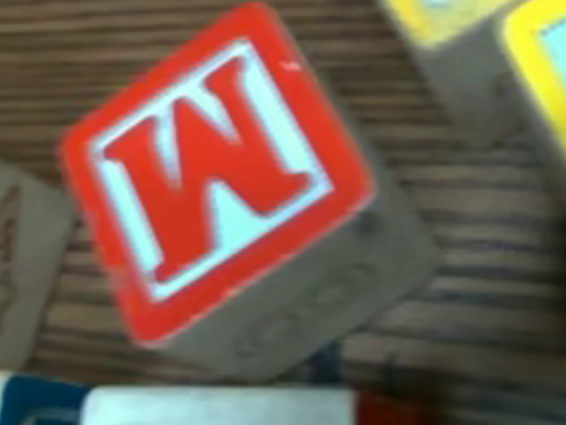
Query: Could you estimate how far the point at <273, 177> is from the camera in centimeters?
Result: 9.2 centimeters or so.
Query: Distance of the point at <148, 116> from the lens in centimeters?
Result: Around 10.1 centimeters.
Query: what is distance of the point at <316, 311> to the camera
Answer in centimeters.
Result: About 10.2 centimeters from the camera.
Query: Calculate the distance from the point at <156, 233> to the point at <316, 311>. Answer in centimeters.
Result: ~2.1 centimeters
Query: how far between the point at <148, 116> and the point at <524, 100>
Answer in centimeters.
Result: About 4.2 centimeters.
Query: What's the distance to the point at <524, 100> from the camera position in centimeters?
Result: Close to 8.9 centimeters.
